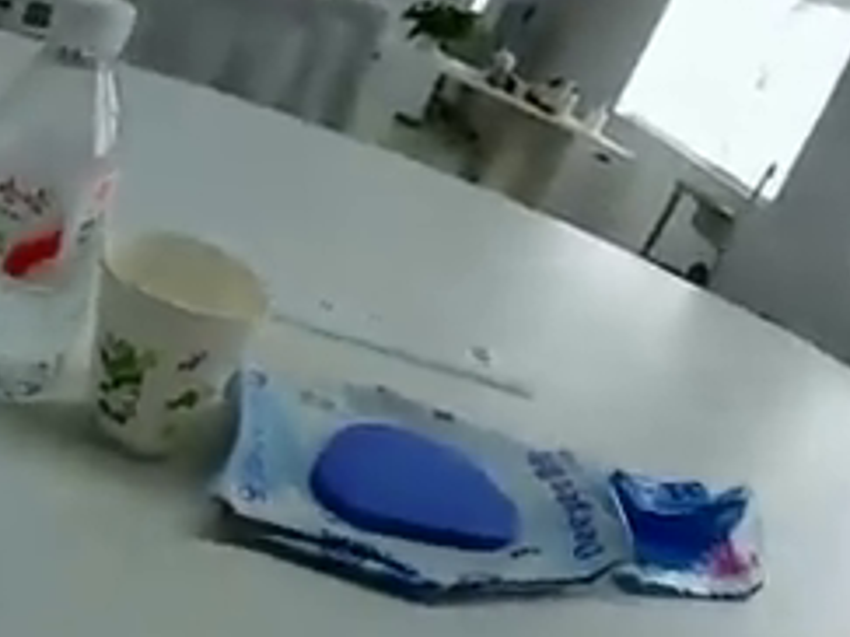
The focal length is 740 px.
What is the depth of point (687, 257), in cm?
304.0
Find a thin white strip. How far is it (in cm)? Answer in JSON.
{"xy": [404, 348], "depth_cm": 50.9}
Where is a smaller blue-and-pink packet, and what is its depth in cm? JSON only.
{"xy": [687, 526], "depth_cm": 42.2}
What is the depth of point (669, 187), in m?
3.566
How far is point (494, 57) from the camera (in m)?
3.421
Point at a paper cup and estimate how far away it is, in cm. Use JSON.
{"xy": [173, 337], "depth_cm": 27.6}
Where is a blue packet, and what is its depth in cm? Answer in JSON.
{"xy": [421, 488], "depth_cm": 35.6}
